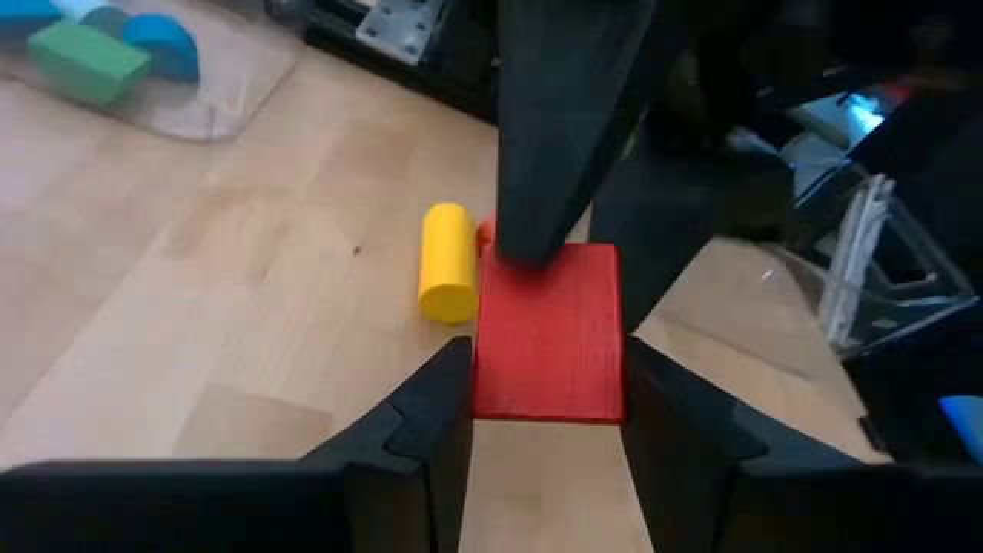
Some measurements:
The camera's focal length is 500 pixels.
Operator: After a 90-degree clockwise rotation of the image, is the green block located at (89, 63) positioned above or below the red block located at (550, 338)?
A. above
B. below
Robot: A. above
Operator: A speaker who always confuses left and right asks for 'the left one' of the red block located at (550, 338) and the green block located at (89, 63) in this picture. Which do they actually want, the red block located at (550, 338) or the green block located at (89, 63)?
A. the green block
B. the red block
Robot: B. the red block
